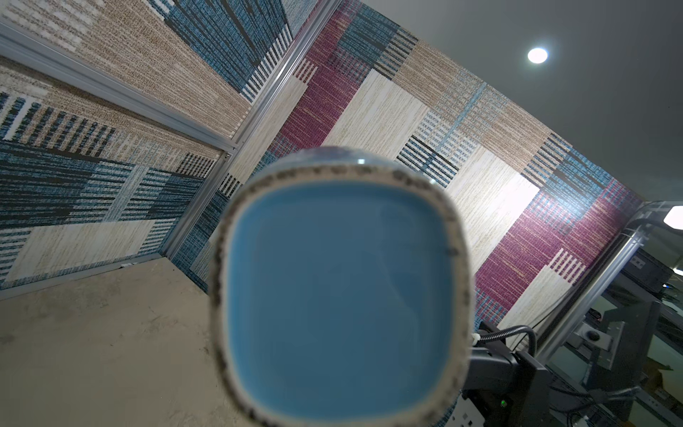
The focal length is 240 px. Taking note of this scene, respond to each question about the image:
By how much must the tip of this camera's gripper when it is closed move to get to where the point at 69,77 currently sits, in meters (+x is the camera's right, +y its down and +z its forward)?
(-0.328, -0.204, 0.209)

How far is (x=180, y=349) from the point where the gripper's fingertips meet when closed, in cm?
58.3

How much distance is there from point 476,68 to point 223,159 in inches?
30.32

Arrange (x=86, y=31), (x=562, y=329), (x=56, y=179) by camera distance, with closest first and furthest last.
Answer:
1. (x=86, y=31)
2. (x=56, y=179)
3. (x=562, y=329)

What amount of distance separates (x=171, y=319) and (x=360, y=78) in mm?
772

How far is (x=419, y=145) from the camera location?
680 millimetres

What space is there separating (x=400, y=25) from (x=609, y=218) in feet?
2.466

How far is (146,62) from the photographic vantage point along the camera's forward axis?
1.319 feet

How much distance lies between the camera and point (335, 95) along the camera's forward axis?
71.3 cm

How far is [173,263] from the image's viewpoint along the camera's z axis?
78.7 centimetres

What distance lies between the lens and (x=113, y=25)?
33.9cm

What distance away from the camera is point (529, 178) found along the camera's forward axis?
2.132ft

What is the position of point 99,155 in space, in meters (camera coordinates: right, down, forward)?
(-0.416, -0.086, 0.436)

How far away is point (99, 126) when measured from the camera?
1.340 ft

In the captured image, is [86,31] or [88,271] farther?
[88,271]

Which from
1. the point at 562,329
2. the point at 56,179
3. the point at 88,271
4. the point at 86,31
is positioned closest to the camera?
the point at 86,31

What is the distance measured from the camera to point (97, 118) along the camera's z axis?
0.397 metres

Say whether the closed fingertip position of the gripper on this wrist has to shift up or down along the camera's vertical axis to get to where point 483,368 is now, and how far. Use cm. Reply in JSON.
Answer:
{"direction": "down", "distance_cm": 15.1}

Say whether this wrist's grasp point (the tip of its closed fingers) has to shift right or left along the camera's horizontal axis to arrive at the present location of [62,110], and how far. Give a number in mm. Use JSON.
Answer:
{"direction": "left", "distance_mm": 390}

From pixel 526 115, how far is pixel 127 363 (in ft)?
3.444

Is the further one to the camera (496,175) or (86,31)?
(496,175)

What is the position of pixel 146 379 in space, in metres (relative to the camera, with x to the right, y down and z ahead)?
(-0.328, 0.293, 0.432)

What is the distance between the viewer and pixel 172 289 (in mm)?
643

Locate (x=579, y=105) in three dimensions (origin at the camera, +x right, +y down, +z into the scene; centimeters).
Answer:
(65.6, -24.3, 62.2)

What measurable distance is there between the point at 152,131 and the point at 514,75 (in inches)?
35.26

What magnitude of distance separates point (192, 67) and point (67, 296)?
0.481 m
